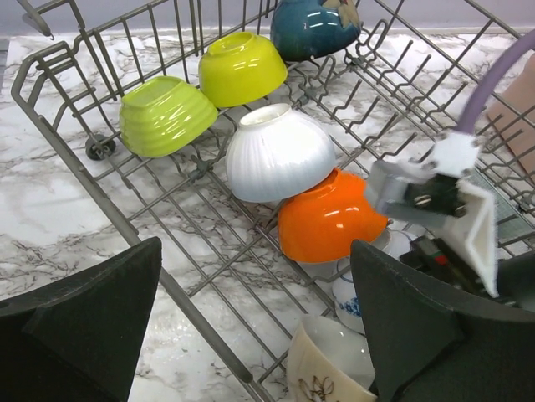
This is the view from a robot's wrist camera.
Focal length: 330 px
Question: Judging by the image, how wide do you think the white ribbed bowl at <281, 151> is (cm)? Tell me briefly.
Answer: Probably around 10.5 cm.

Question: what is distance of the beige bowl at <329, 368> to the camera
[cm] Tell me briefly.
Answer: Depth: 22.3 cm.

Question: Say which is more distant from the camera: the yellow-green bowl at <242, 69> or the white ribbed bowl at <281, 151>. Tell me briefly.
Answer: I'd go with the yellow-green bowl.

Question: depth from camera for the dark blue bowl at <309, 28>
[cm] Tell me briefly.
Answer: It's about 39.5 cm away.

